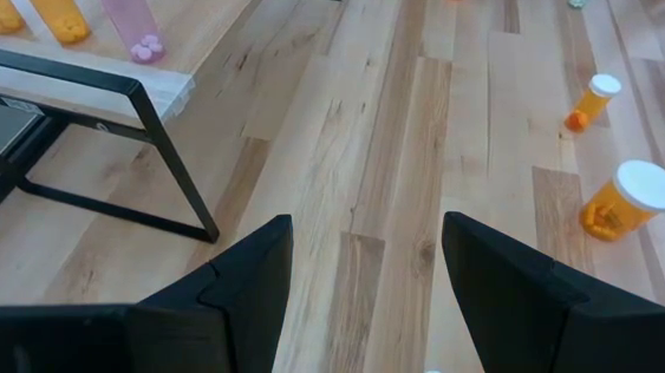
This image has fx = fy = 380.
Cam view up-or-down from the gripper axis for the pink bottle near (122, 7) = up
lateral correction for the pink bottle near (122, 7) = left
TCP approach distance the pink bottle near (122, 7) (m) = 0.143
